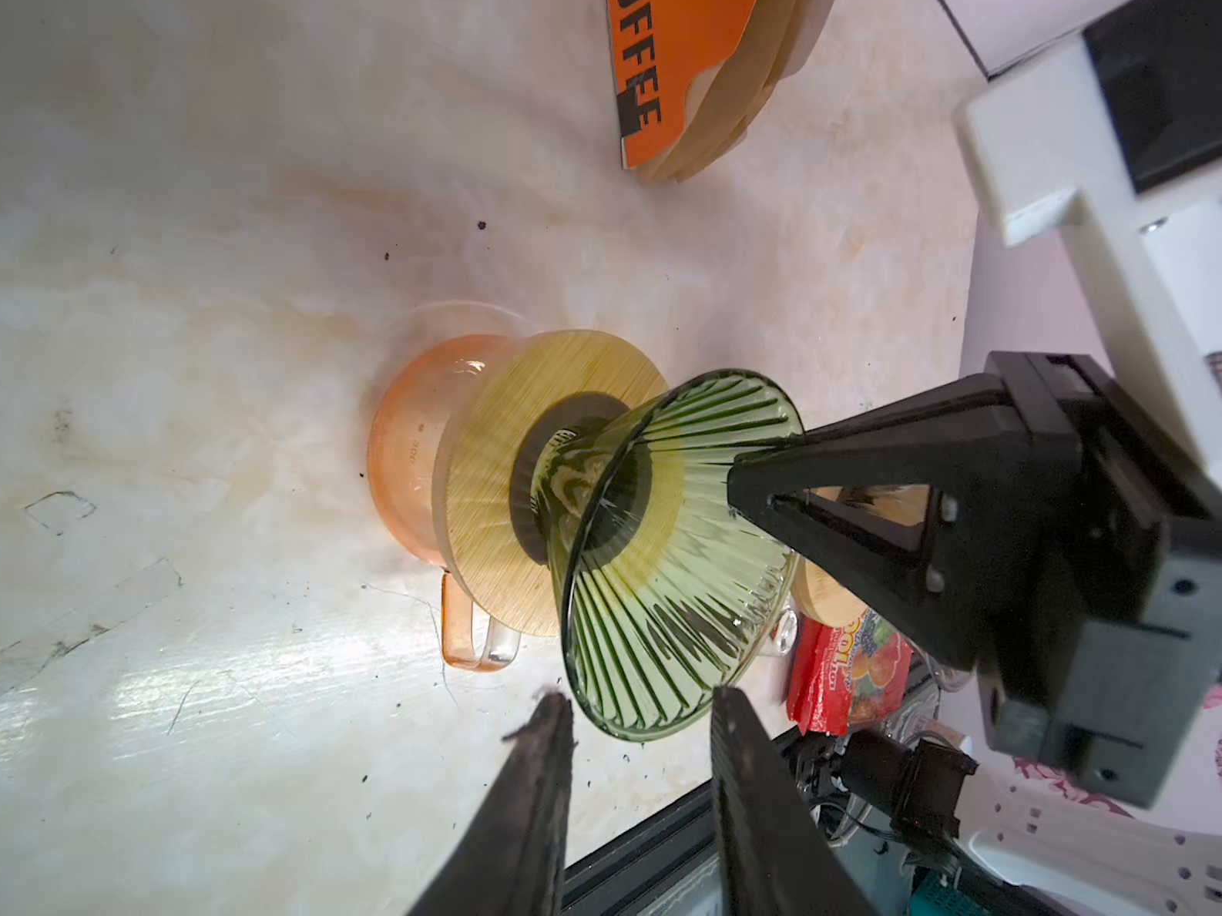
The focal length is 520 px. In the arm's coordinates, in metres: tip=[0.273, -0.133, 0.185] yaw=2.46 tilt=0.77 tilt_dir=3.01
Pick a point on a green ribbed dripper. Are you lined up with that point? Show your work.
Green ribbed dripper: at (668, 577)
Going straight down, the gripper lands at: (465, 597)
Offset right in the picture ≈ 0.068 m
Offset up in the picture ≈ -0.006 m (as if seen from straight overhead; perspective puts the point's pixel above the landing spot)
Picture right, in the arm's axes = (cos(yaw), sin(yaw)) = (cos(2.46), sin(2.46)) = (-0.777, 0.630)
Picture up, in the arm's axes = (-sin(yaw), cos(yaw)) = (-0.630, -0.777)
Move = offset right × picture right + offset up × picture up = 0.068 × (-0.777, 0.630) + (-0.006) × (-0.630, -0.777) = (-0.049, 0.048) m
Goal = tip + move = (0.273, -0.133) + (-0.049, 0.048) = (0.224, -0.085) m
Length of the move = √((-0.049)² + 0.048²) = 0.069 m
Lined up (within 0.02 m)? 0.069 ≥ 0.02, so no
